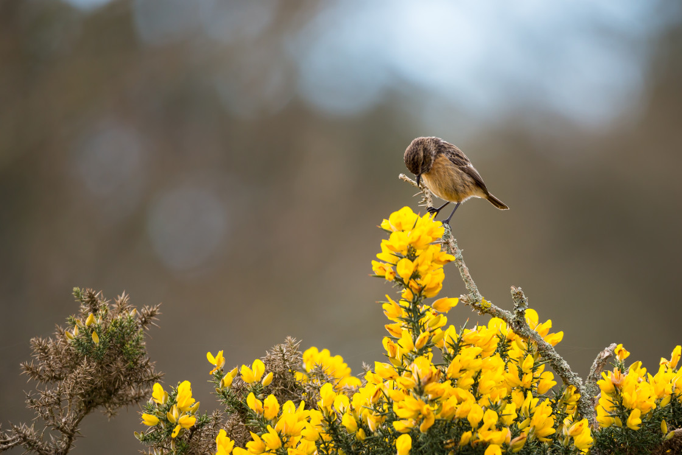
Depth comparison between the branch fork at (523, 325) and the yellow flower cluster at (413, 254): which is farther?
The branch fork
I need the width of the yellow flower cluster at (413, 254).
7.8 cm
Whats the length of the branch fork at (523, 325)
36.7 cm
